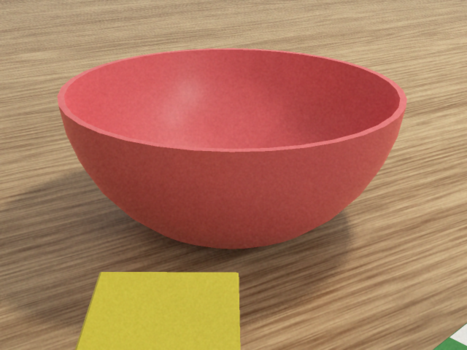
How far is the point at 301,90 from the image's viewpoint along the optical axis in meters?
0.389

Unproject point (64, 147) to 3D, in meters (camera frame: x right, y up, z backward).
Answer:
(-0.106, 0.017, -0.434)

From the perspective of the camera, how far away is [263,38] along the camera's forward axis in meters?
0.721

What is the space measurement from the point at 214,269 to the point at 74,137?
0.083 metres

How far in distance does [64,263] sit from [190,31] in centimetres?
48.1

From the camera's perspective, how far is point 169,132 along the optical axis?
0.388 m

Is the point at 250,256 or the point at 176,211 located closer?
the point at 176,211

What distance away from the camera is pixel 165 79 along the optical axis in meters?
0.390

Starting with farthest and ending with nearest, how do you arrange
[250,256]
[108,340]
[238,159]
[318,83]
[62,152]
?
1. [62,152]
2. [318,83]
3. [250,256]
4. [238,159]
5. [108,340]

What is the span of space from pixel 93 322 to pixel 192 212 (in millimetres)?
86

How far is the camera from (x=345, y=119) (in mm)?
369

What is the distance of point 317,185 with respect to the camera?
0.270 metres

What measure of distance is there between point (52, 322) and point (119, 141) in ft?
0.244

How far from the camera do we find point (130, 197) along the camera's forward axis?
0.927 feet

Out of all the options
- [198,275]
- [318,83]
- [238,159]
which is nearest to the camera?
[198,275]

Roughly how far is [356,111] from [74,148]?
5.82 inches

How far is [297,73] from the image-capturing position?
15.34 inches

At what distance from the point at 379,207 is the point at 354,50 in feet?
1.132

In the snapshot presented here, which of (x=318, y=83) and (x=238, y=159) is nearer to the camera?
(x=238, y=159)

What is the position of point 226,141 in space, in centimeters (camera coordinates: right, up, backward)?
(-0.4, 1.9, -39.6)

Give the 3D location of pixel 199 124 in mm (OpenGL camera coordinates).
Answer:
(-19, 29, -396)

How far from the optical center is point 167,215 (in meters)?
0.280

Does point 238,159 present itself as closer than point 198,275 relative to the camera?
No
